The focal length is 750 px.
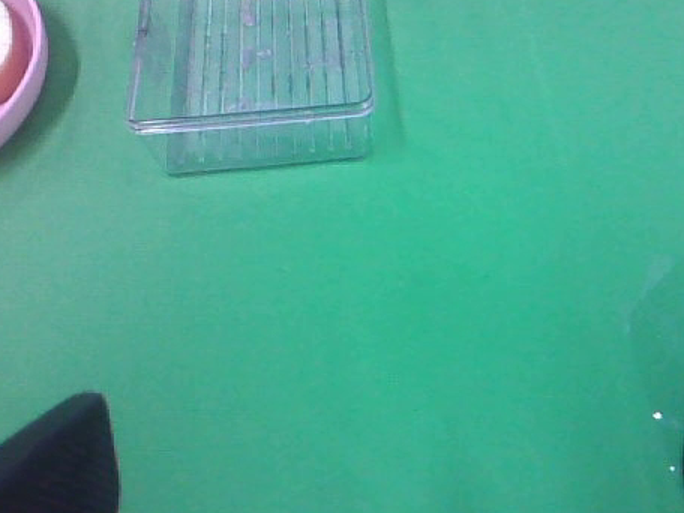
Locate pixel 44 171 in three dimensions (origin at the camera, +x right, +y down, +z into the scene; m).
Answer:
(-0.169, -0.049, 0.442)

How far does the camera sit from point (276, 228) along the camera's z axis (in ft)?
1.357

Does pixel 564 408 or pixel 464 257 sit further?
pixel 464 257

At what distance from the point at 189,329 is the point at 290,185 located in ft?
0.328

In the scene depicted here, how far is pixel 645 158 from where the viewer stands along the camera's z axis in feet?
1.387

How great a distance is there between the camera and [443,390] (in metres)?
0.360

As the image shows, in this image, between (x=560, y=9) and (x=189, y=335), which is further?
(x=560, y=9)

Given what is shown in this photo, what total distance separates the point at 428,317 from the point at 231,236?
11.6 cm

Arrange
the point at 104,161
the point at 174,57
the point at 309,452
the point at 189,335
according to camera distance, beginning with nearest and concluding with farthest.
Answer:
the point at 309,452, the point at 189,335, the point at 104,161, the point at 174,57

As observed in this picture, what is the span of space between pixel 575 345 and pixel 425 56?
0.211m

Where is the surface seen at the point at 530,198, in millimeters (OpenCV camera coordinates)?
(105, -32, 413)

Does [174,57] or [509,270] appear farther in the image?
[174,57]

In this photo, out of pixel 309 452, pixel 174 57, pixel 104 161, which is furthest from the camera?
pixel 174 57

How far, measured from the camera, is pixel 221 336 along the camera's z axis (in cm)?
38.2

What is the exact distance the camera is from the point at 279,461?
1.142 feet

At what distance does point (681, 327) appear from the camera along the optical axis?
1.208 feet

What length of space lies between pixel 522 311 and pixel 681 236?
10.0 centimetres

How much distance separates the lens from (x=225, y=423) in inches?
14.13

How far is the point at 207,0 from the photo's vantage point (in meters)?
0.509

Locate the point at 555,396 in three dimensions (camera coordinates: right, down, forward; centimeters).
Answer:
(10.2, 6.7, 35.5)

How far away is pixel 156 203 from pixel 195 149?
0.038 m

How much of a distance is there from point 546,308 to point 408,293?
0.071 meters

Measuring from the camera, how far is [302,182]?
428 mm
